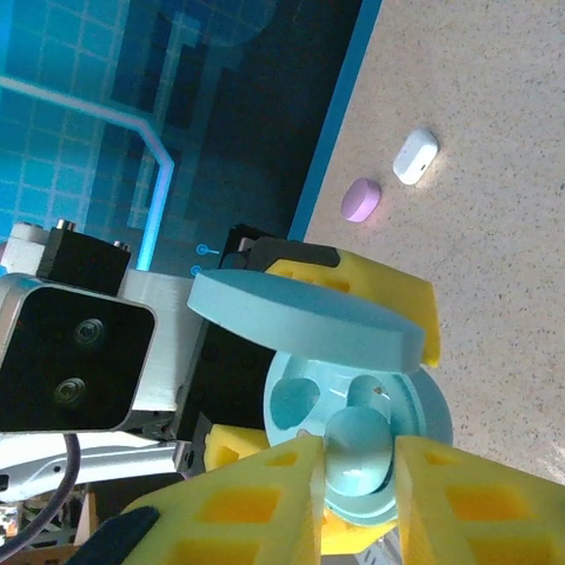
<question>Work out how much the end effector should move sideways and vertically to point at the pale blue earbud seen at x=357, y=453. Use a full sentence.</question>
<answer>The lateral and vertical move bringing the gripper in line with the pale blue earbud seen at x=357, y=453 is 0 mm left and 2 mm up.</answer>
